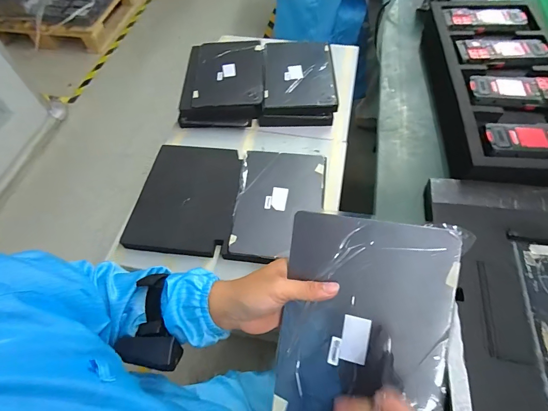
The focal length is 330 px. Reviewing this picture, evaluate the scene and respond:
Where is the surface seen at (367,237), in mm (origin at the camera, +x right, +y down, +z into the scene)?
(98, 33, 341)

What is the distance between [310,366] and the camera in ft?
1.179

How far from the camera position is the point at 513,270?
44.6 cm

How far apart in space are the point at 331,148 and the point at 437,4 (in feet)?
1.292

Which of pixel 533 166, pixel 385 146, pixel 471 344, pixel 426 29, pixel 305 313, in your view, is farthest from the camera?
pixel 426 29

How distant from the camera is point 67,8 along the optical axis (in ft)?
5.603

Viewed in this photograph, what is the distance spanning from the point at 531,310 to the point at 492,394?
121 mm

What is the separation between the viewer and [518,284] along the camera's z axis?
1.428ft

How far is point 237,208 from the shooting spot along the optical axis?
25.77 inches

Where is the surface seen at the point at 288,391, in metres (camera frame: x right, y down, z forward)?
(0.017, 0.210, 0.369)

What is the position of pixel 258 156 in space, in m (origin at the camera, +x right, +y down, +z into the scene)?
(-0.035, -0.110, 0.731)

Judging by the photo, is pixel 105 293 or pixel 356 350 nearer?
pixel 356 350

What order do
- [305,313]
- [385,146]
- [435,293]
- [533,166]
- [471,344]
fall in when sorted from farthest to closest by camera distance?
[385,146] → [533,166] → [471,344] → [305,313] → [435,293]

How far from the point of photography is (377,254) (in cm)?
33.9

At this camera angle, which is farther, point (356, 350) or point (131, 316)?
point (131, 316)

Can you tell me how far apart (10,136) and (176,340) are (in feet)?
4.917

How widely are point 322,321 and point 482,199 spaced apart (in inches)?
13.62

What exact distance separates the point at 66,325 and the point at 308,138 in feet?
2.113

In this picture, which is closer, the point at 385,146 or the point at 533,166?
the point at 533,166

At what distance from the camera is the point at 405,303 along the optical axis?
1.092 feet

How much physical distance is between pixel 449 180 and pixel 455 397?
31.7 cm

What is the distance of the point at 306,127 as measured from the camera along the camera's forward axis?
2.676 feet

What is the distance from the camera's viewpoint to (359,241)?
0.343 metres
